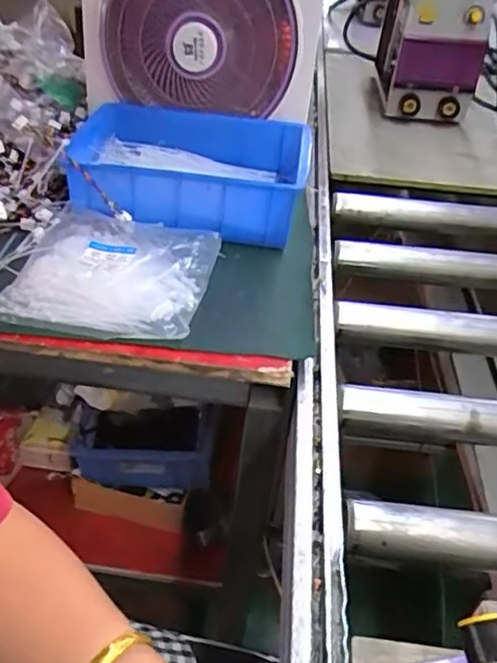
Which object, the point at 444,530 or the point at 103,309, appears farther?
the point at 103,309

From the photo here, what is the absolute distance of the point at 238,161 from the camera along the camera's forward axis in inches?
35.76

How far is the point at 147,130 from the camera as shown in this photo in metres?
0.90

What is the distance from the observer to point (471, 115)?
1.23 metres

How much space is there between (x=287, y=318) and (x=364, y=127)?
737 mm

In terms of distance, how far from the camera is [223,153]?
905mm

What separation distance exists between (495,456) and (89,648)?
2.209 feet

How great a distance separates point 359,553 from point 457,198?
690mm

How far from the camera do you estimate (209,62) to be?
818 mm

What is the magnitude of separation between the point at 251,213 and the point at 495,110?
0.72 metres

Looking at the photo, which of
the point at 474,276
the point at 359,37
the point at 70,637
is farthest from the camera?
the point at 359,37

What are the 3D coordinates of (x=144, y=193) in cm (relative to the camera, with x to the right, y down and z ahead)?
(-12.2, -16.2, 74.1)

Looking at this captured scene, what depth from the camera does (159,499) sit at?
2.970 ft

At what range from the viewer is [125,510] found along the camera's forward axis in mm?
914

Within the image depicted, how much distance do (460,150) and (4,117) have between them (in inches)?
31.93

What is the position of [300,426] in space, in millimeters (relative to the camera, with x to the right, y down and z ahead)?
(49, 91, 597)

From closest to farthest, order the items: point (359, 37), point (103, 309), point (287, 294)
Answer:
point (103, 309) → point (287, 294) → point (359, 37)

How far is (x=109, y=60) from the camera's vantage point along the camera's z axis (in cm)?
89.4

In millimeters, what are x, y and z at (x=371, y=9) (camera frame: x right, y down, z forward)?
(310, -814, 1649)

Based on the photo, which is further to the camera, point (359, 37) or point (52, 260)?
point (359, 37)

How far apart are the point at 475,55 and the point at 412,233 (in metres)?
0.45

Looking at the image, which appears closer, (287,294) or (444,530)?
(444,530)

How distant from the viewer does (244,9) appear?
2.685 feet
